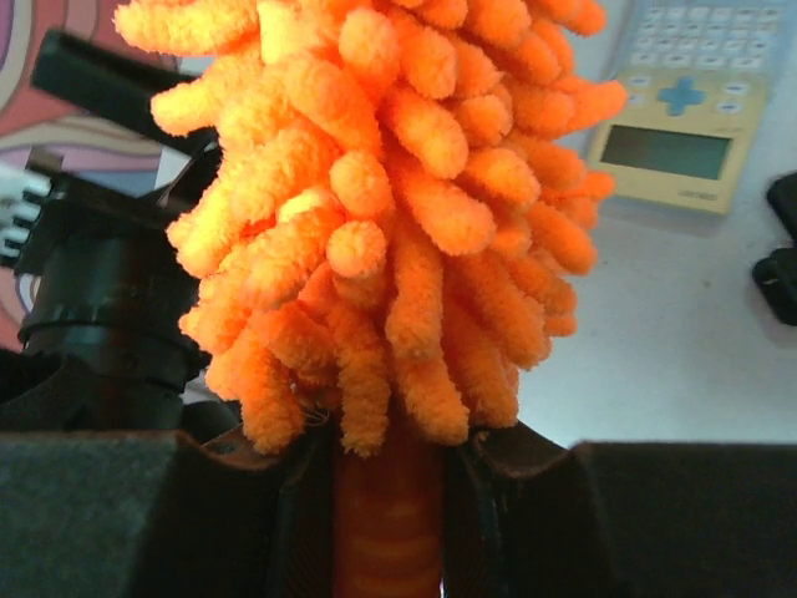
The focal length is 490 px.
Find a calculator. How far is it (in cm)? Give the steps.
Position in the image: (699, 65)
Edges: (613, 70), (762, 113)
Size in the image = √((762 - 613)² + (113 - 70)²) = 155 px
Physical size ≈ 7.9 cm
Distance = focal length × physical size / size in the image = 490 × 7.9 / 155 = 25.0 cm
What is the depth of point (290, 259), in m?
0.075
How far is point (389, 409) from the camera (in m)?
0.086
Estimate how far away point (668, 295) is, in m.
0.269
